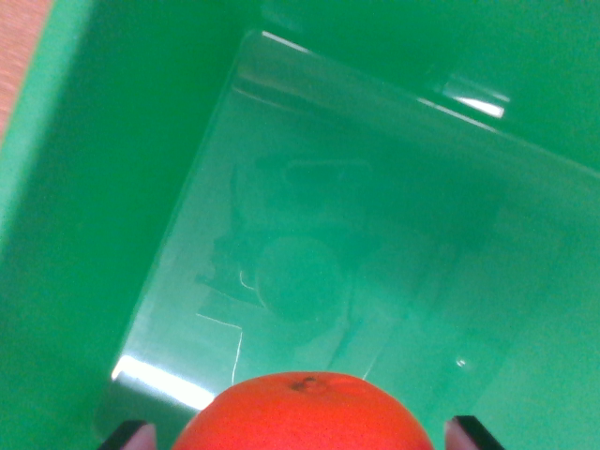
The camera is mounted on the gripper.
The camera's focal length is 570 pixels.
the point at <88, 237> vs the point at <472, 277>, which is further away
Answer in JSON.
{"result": "point at <472, 277>"}
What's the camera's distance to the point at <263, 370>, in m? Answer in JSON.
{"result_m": 0.311}
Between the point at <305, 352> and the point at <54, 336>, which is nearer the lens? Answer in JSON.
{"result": "point at <54, 336>"}
